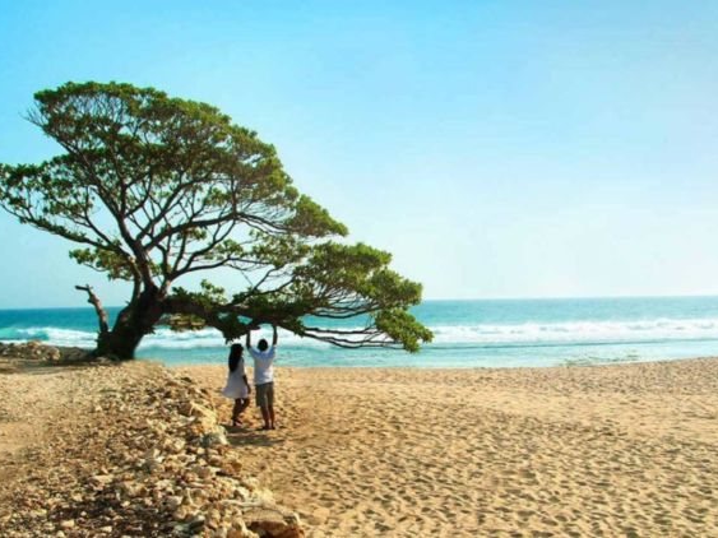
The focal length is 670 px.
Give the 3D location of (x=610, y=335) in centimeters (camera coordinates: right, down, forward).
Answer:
(1845, 492, 4837)

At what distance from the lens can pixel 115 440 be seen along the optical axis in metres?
8.51

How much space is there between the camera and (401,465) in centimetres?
914

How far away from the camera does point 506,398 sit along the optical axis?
15064 mm

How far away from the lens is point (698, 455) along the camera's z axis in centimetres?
979

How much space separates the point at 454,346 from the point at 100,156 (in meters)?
28.9

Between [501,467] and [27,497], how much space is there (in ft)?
18.9

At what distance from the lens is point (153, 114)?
14156mm

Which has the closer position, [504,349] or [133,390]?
[133,390]

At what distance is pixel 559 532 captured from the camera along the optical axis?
6767 mm

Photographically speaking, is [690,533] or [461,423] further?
[461,423]

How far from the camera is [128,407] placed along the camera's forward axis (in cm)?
1042

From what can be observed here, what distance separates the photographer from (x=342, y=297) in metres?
13.0

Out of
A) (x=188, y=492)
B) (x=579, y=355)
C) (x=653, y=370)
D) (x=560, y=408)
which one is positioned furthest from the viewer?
(x=579, y=355)

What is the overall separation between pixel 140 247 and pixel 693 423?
1248 cm

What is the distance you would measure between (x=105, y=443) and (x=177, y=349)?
30310 mm

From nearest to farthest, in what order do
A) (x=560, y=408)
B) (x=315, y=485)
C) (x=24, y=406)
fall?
(x=315, y=485)
(x=24, y=406)
(x=560, y=408)

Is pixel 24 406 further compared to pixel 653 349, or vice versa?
pixel 653 349

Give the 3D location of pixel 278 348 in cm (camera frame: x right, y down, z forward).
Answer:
(-448, 447, 3757)

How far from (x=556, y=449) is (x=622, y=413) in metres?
3.87

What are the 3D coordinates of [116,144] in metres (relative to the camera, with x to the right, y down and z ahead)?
(-5.32, -2.73, 14.91)

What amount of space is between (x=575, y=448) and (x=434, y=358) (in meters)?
21.5

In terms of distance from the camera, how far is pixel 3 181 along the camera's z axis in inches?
601
